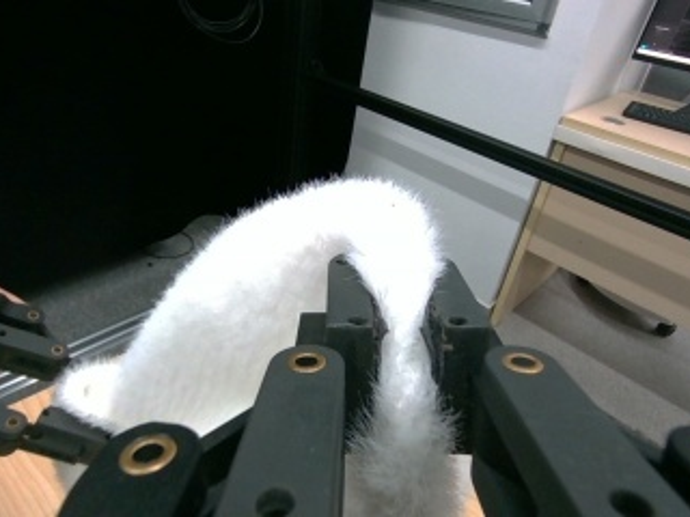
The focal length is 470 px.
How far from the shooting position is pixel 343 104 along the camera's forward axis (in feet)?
4.664

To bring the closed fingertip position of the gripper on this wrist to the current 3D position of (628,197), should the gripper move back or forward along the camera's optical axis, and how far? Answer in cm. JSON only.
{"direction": "forward", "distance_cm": 77.2}

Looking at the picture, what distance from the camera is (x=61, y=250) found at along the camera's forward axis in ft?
4.876

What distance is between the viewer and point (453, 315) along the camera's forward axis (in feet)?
0.273

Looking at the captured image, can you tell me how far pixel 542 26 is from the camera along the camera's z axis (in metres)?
1.131

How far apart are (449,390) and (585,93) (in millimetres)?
1400

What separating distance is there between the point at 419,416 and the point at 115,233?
171.4 cm

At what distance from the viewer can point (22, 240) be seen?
1.378 m

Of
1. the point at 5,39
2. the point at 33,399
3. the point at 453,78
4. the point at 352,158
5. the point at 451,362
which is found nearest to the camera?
the point at 451,362

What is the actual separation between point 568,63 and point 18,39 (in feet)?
4.333

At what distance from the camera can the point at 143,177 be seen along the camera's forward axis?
1551 mm

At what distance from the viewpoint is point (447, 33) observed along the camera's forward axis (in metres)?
1.312

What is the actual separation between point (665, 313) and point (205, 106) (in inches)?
59.23

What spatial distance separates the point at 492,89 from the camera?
4.199ft

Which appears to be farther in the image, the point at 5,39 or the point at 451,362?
the point at 5,39

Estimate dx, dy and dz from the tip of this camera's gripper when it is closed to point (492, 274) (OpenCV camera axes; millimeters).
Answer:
(475, 47, 1421)

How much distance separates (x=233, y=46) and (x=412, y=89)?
0.596m

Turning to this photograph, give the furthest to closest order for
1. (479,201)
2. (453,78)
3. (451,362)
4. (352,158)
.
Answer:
(352,158), (479,201), (453,78), (451,362)

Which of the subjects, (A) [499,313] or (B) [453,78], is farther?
(A) [499,313]

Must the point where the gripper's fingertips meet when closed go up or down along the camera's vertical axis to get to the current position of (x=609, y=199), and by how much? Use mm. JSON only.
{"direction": "up", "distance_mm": 123}

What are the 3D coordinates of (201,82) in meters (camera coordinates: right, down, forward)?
(-0.461, -0.566, 1.508)

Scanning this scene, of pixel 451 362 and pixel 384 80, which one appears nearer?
pixel 451 362

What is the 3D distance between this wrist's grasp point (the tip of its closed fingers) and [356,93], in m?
1.256

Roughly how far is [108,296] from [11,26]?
0.836 meters

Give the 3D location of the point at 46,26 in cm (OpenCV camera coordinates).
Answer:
(-72.6, -56.4, 113.6)

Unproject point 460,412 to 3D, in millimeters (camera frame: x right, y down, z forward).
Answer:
(20, 27, 82)

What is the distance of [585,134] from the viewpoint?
116.5cm
